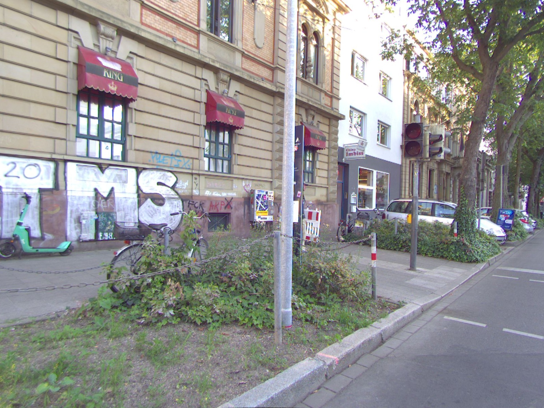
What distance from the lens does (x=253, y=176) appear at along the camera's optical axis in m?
11.4

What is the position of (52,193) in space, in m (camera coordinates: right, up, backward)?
(-4.56, 0.22, -6.86)

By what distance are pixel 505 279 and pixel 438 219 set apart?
21.6ft

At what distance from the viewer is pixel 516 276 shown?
292 inches

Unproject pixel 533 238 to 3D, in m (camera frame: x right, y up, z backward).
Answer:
(12.91, -1.62, -16.75)

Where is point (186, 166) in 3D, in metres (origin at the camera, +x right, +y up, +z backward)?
(-2.45, 1.04, -9.48)

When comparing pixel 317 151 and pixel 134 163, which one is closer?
pixel 134 163

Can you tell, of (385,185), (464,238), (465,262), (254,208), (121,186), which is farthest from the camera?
(385,185)

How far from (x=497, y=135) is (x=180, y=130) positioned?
14.9 m

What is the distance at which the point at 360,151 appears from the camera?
51.7 ft

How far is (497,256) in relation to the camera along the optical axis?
10506 millimetres

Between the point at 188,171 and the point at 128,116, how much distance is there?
83.5 inches

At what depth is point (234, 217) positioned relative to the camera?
10781 mm

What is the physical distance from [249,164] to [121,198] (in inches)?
184

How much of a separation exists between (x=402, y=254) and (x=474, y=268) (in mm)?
1709

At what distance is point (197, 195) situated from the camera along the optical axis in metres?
9.69

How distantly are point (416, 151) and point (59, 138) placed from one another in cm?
769

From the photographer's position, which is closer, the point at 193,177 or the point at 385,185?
the point at 193,177

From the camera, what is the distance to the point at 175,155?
363 inches

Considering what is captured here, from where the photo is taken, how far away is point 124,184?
8.01 meters

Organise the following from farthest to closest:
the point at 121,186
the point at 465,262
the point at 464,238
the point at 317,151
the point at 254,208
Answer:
the point at 317,151 > the point at 254,208 > the point at 464,238 > the point at 465,262 > the point at 121,186

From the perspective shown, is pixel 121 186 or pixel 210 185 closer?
pixel 121 186

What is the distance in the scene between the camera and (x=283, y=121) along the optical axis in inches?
144
